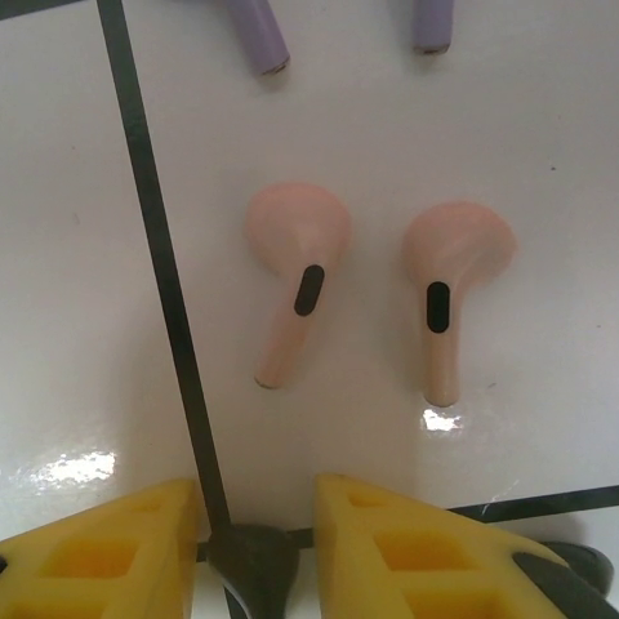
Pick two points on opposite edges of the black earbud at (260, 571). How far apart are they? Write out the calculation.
Physical span: about 1.4 cm
Opposite edges: (217, 571), (295, 571)
Span in pixels = 295 - 217 = 78 px
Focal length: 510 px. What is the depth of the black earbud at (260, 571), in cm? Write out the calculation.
Distance from the camera = focal length * physical span / span in pixels = 510 * 1.4 / 78 = 9.2 cm
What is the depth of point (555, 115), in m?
0.08
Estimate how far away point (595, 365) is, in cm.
8.6
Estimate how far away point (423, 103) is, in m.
0.08
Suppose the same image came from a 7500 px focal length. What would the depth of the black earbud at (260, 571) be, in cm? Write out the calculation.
Distance from the camera = focal length * physical span / span in pixels = 7500 * 1.4 / 78 = 134.6 cm
